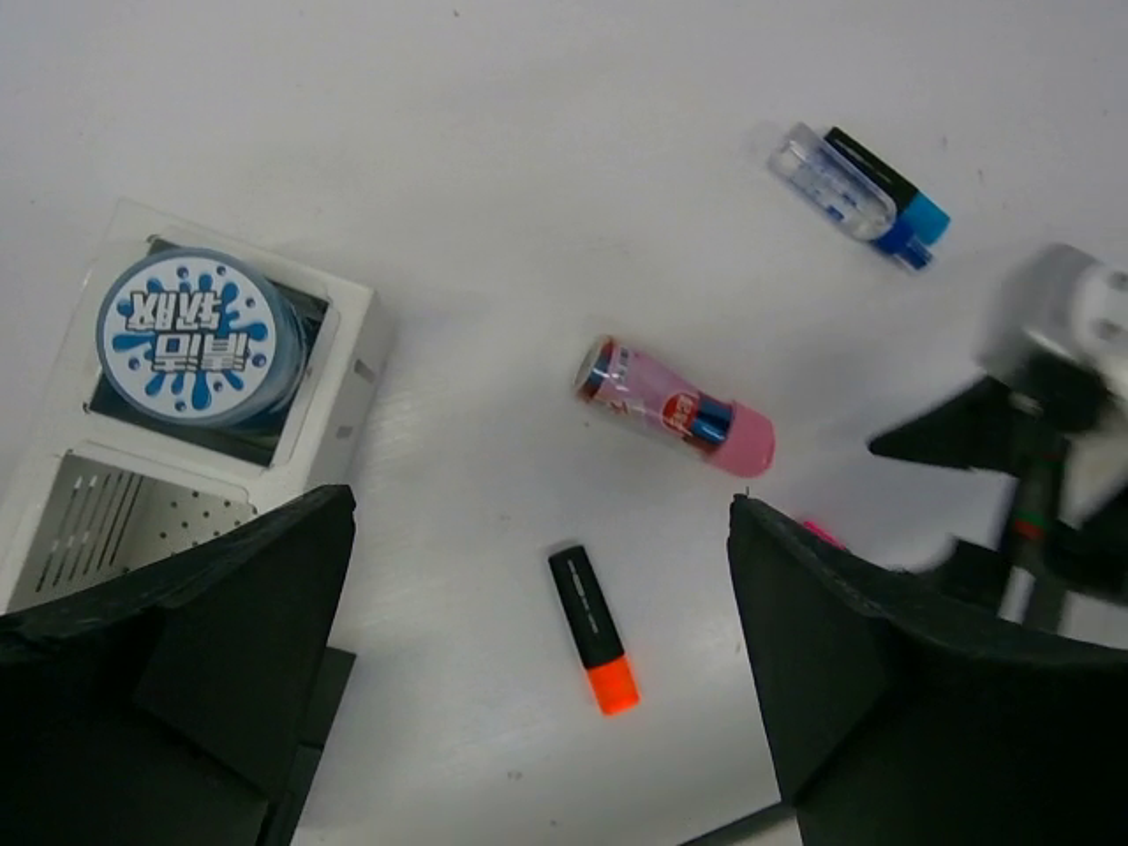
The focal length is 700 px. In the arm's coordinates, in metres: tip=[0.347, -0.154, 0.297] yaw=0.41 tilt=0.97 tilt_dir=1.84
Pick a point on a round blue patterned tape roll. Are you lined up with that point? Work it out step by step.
Round blue patterned tape roll: pixel (198, 335)
Spot straight below the gripper: (465, 487)
Error right in the image: about -0.105 m
Error up in the image: about 0.055 m
Image right, in the arm's axes = (cos(yaw), sin(yaw)) = (cos(0.41), sin(0.41)) = (0.917, 0.399)
Image up, in the arm's axes = (-sin(yaw), cos(yaw)) = (-0.399, 0.917)
Move = error right * image right + error up * image up = -0.105 * (0.917, 0.399) + 0.055 * (-0.399, 0.917) = (-0.118, 0.009) m
Target = tip + move = (0.347, -0.154) + (-0.118, 0.009) = (0.229, -0.145) m
Distance to move = sqrt((-0.118)^2 + 0.009^2) = 0.118 m
Lined up (within 0.02 m)? 0.118 >= 0.02, so no
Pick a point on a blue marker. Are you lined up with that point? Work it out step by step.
Blue marker: pixel (896, 184)
Spot straight below the gripper: (465, 487)
Error right in the image: about 0.284 m
Error up in the image: about 0.206 m
Image right, in the arm's axes = (cos(yaw), sin(yaw)) = (cos(0.41), sin(0.41)) = (0.917, 0.399)
Image up, in the arm's axes = (-sin(yaw), cos(yaw)) = (-0.399, 0.917)
Move = error right * image right + error up * image up = 0.284 * (0.917, 0.399) + 0.206 * (-0.399, 0.917) = (0.178, 0.302) m
Target = tip + move = (0.347, -0.154) + (0.178, 0.302) = (0.525, 0.148) m
Distance to move = sqrt(0.178^2 + 0.302^2) = 0.351 m
Lined up (within 0.02 m)? 0.351 >= 0.02, so no
